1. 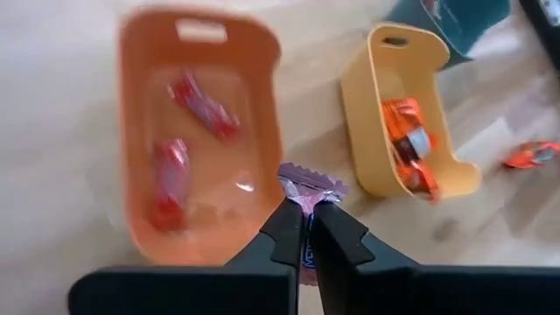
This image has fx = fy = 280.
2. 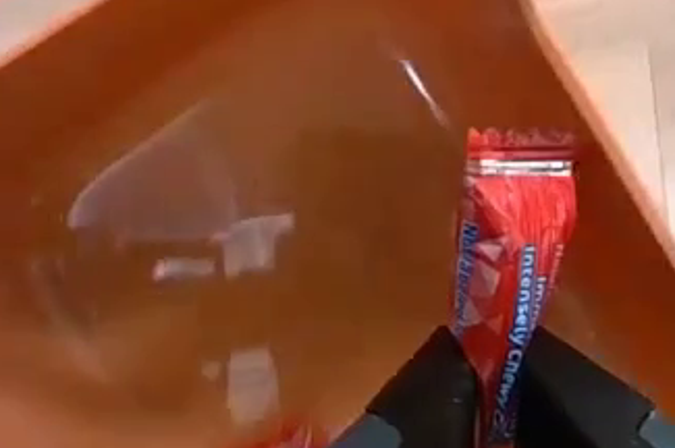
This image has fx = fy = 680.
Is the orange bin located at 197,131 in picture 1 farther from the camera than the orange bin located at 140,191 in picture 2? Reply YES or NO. YES
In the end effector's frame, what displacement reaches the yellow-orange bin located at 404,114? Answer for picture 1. right by 10.6 cm; up by 0.5 cm; forward by 17.1 cm
